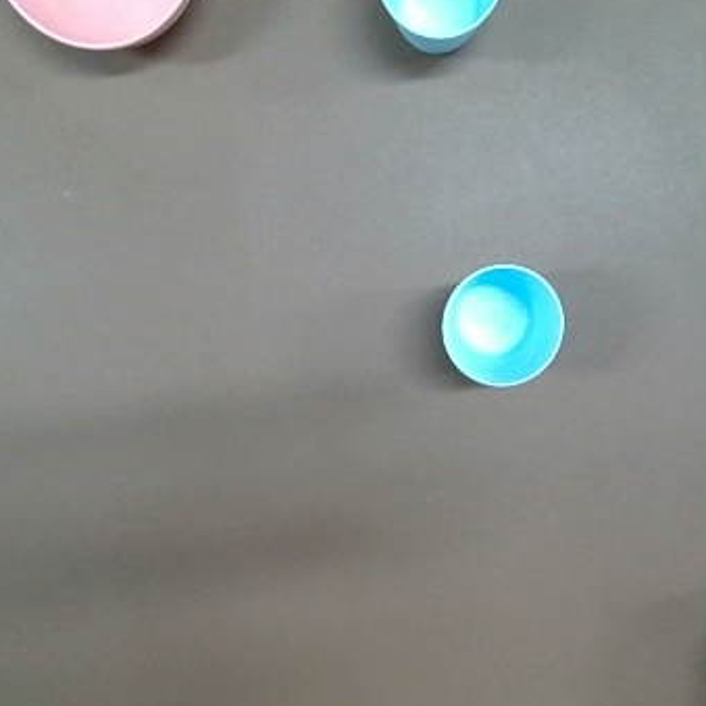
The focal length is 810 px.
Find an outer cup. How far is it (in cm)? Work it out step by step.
Position in the image: (438, 9)
Edge pixels: (388, 11), (492, 11)
Apparent size = 492 - 388 = 104 px
Real size ≈ 6.6 cm
Depth = focal length * real size / apparent size = 810 * 6.6 / 104 = 51.4 cm
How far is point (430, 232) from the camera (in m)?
0.58
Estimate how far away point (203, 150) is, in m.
0.56
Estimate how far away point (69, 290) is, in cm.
58.9
